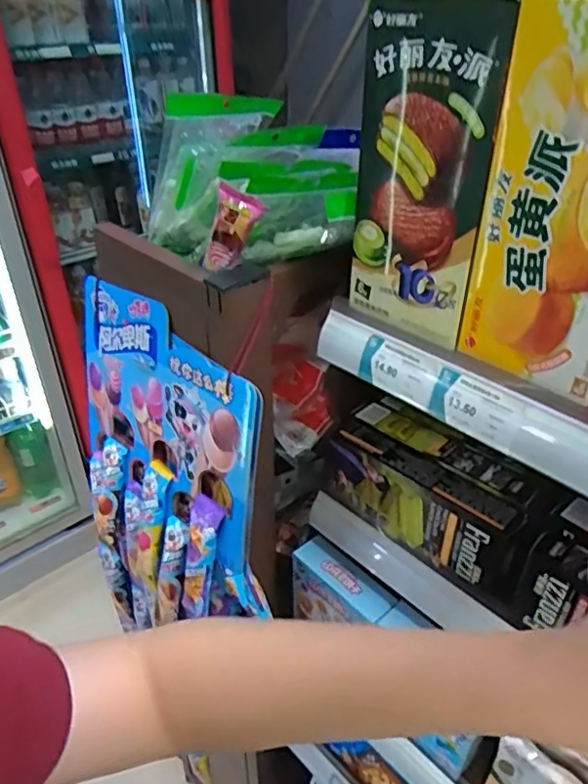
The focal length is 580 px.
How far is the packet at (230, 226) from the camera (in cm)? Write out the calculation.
Edge pixels: (228, 184), (210, 271)
True size ≈ 7.5 cm
Size in pixels = sqrt((228 - 210)^2 + (271 - 184)^2) = 89 px
Distance from the camera = focal length * true size / size in pixels = 580 * 7.5 / 89 = 48.9 cm
